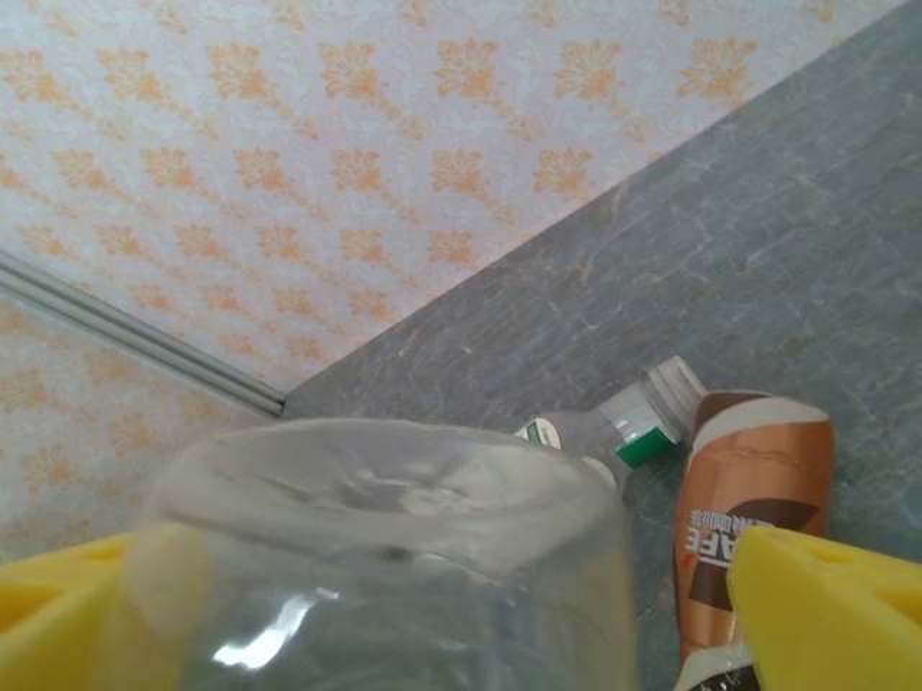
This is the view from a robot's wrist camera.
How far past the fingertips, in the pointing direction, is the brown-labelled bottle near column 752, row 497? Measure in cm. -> 10.8 cm
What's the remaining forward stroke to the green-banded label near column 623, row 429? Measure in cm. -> 18.7 cm
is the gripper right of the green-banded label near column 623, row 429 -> no
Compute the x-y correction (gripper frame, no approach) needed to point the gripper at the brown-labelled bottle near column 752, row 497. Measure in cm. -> right: 11.6 cm and down: 8.4 cm
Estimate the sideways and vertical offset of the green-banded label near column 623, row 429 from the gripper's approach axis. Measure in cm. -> right: 8.5 cm and down: 10.6 cm
